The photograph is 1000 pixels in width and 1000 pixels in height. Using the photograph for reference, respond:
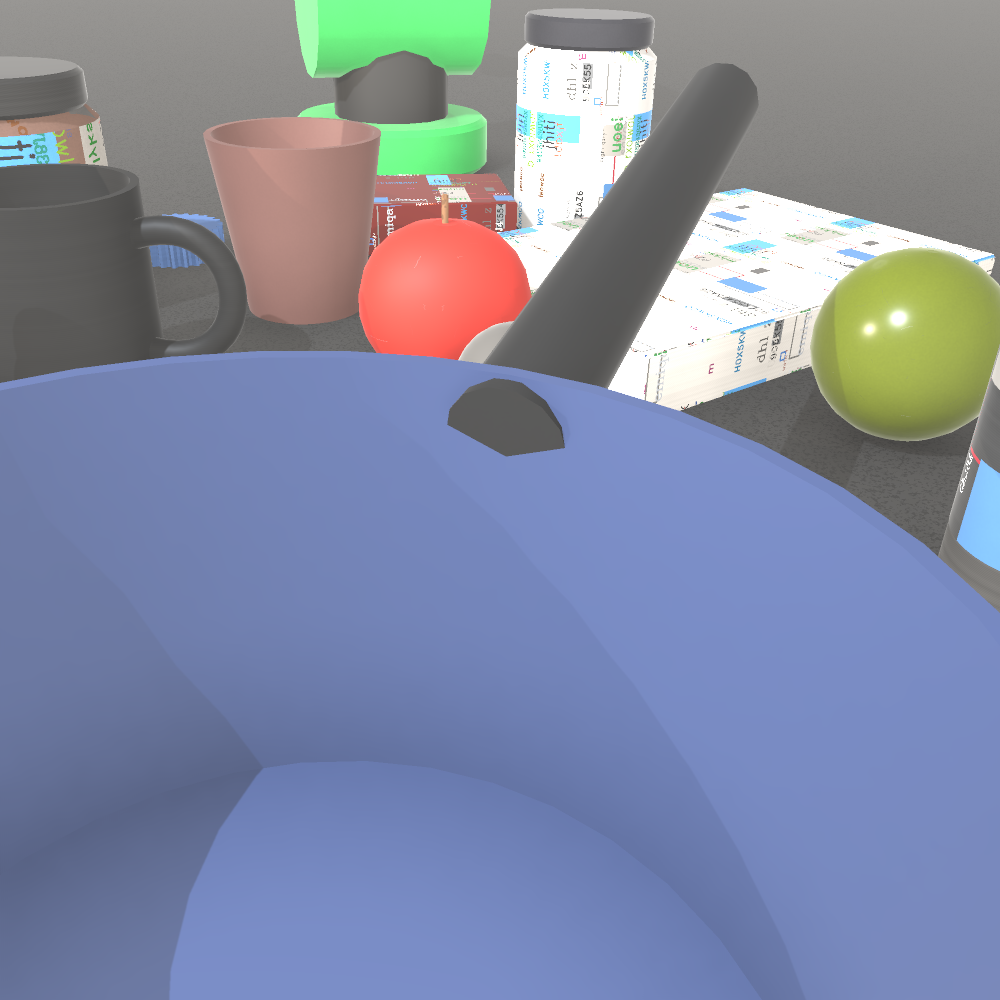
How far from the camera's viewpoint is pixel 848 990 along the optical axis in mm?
140

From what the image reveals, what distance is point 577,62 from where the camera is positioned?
0.51m

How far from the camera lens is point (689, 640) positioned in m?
0.16

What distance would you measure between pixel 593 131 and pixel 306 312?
193 mm

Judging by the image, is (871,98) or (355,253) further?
(871,98)

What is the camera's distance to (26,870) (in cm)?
18.6

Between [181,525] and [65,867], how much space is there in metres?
0.07

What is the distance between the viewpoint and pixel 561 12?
1.749 feet

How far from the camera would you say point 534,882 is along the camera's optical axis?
187 mm

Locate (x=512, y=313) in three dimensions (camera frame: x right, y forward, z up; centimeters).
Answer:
(0.5, 36.6, 6.9)

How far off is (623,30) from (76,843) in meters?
0.46

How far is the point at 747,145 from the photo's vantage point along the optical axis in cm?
83.1

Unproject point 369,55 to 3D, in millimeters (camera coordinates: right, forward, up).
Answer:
(-87, 661, 295)

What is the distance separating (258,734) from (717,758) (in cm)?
9.5

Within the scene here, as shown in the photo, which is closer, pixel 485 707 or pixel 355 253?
pixel 485 707

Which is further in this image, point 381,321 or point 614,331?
point 381,321

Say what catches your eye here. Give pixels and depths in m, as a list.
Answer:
- jar [579,108]: 0.520 m
- cup [298,211]: 0.415 m

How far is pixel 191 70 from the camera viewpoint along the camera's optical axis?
1.14 meters
